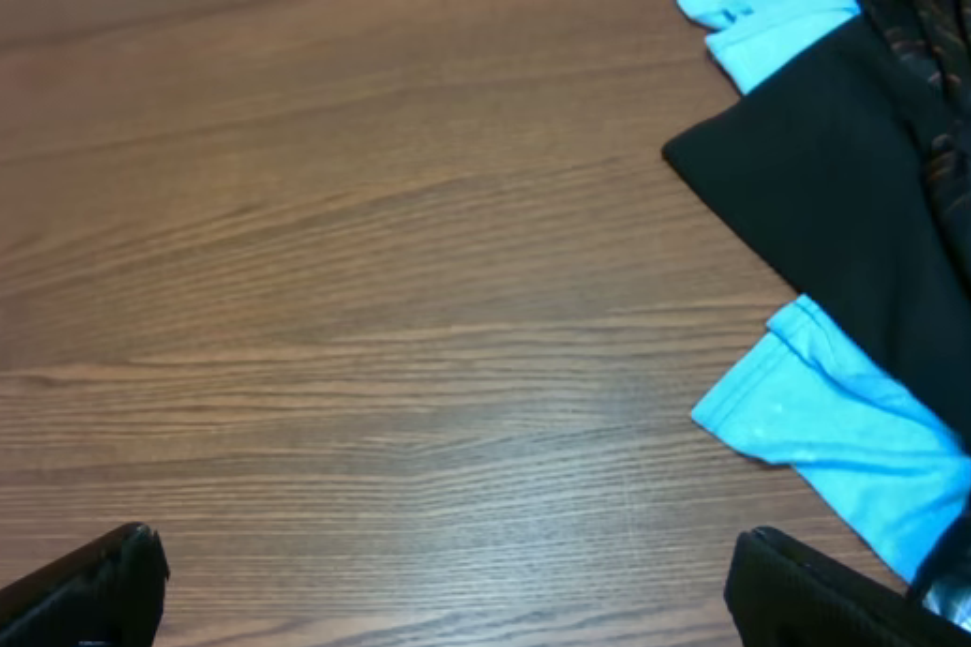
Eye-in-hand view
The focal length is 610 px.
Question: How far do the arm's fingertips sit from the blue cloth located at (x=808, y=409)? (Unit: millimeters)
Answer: 294

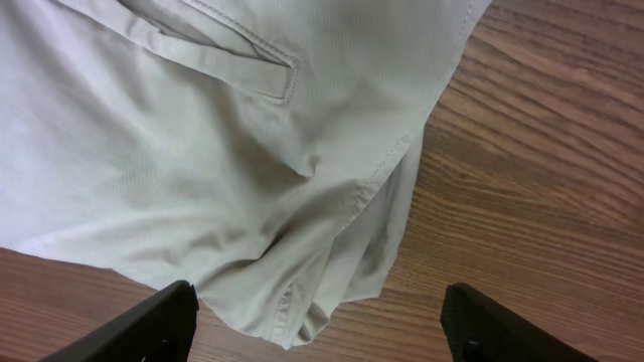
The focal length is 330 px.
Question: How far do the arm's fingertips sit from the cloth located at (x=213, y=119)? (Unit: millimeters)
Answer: 113

